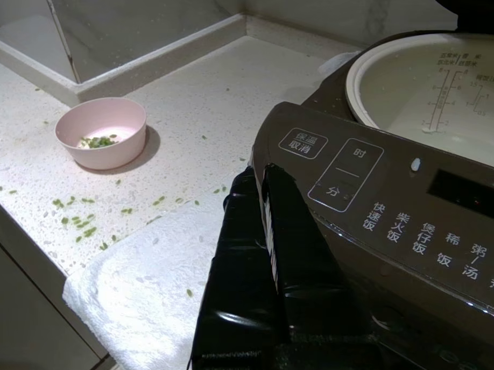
Operator: Looking at the gripper camera image, is the bowl at <105, 117> wider than 6 cm? Return a boolean.
Robot: true
Operator: in the picture, is the bowl at <105, 117> down or up relative to the white towel at <127, 297>?
Robot: up
Operator: The bowl at <105, 117> stays put; to reach it, must the white towel at <127, 297> move farther from the camera or closer to it?
Robot: farther
